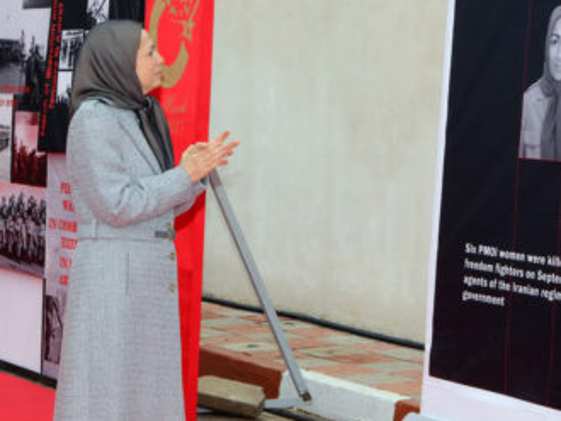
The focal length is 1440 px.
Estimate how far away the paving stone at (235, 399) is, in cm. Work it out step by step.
Opposite edges: (197, 390), (264, 405)
Actual size ≈ 32.6 cm
Apparent size = sqrt((264 - 197)^2 + (405 - 390)^2) = 69 px
Distance = focal length * actual size / apparent size = 1440 * 32.6 / 69 = 680.3 cm
